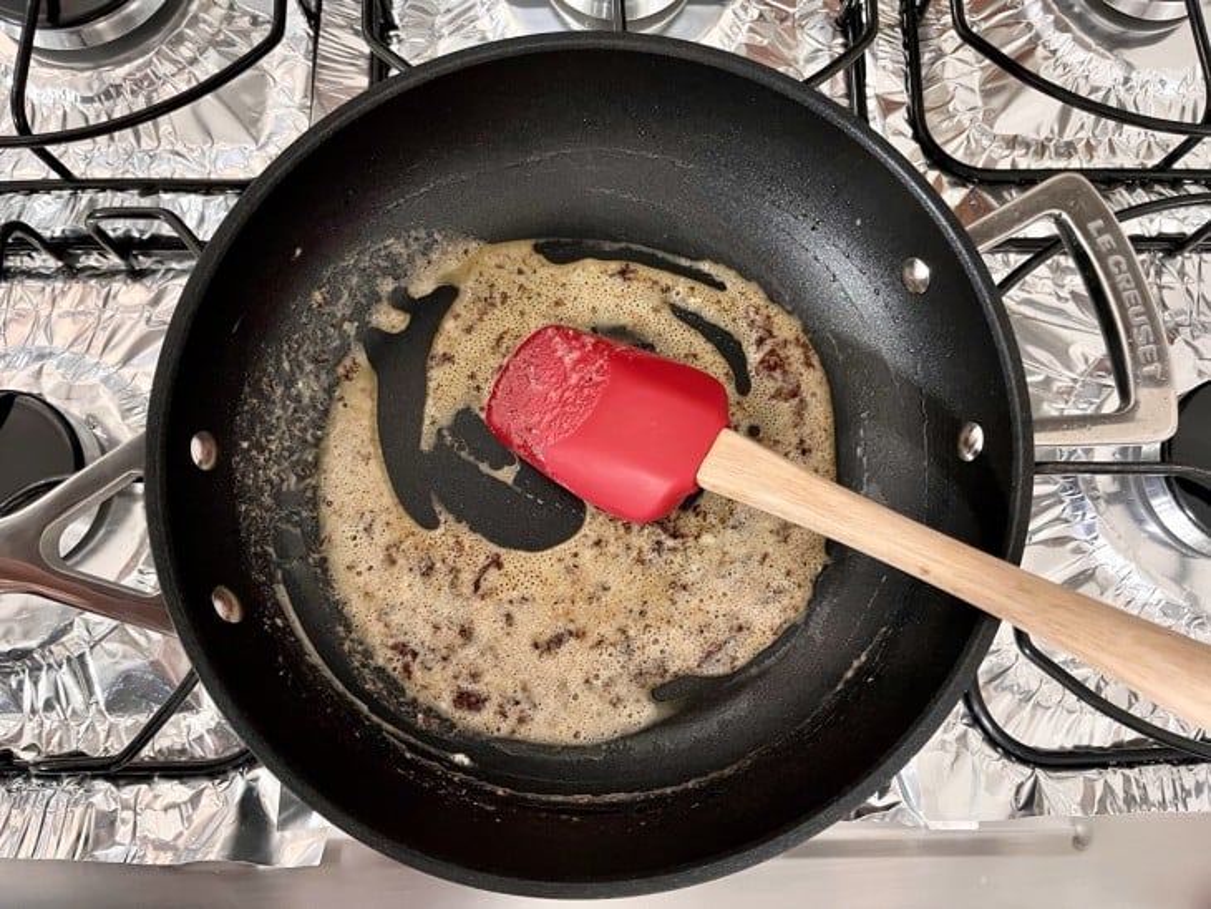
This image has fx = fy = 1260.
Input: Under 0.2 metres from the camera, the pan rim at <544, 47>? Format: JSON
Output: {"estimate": false}
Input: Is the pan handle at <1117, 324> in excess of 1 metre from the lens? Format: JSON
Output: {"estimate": false}
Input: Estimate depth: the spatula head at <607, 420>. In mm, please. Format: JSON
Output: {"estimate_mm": 440}
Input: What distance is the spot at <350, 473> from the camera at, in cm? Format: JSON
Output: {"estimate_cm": 47.1}
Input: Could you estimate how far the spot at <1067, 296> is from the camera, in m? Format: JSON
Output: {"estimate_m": 0.486}
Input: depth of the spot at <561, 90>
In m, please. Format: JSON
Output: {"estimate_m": 0.467}
